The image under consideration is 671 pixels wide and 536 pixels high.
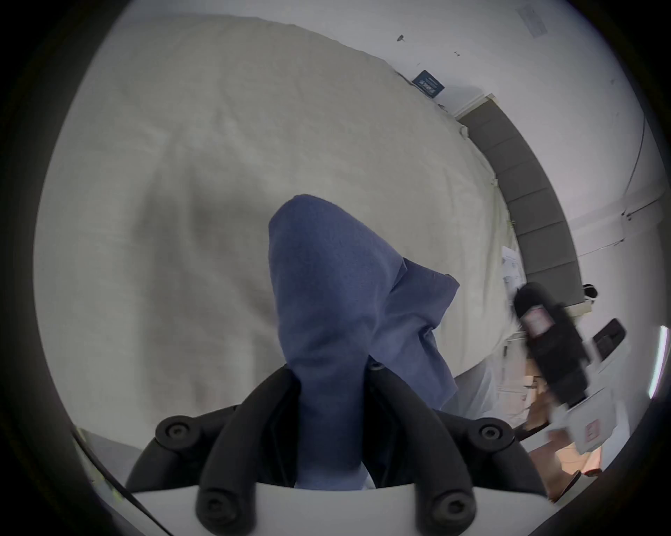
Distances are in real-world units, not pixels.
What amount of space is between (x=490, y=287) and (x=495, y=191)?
0.53 m

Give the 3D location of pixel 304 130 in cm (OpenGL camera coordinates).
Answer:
(-4.0, 17.4, -20.8)

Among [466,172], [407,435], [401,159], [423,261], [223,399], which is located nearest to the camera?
[407,435]

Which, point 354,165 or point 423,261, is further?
point 423,261

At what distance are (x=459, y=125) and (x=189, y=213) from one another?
1.21 metres

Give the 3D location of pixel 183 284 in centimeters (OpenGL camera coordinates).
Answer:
(-11.5, -1.2, -12.0)

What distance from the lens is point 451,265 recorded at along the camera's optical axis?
0.31 meters

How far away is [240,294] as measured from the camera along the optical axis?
14.2 centimetres

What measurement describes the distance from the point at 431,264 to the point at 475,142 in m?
1.00

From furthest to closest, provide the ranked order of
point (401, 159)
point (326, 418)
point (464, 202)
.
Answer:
point (464, 202) > point (401, 159) > point (326, 418)

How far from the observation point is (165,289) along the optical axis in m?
0.11

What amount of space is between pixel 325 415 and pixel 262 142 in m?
0.24

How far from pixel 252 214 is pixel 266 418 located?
154mm

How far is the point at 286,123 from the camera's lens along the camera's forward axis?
0.20m

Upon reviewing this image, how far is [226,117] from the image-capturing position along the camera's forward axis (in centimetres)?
15.6

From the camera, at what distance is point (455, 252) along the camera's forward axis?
331 millimetres

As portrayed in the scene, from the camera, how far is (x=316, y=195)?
19.8 centimetres

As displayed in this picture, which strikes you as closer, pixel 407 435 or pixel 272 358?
pixel 407 435

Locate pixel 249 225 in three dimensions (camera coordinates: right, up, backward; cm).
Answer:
(-7.4, 3.6, -15.6)

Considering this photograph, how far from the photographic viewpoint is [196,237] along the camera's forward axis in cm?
13.1

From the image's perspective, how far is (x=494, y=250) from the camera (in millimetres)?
464

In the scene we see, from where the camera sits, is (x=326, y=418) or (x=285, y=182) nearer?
(x=326, y=418)
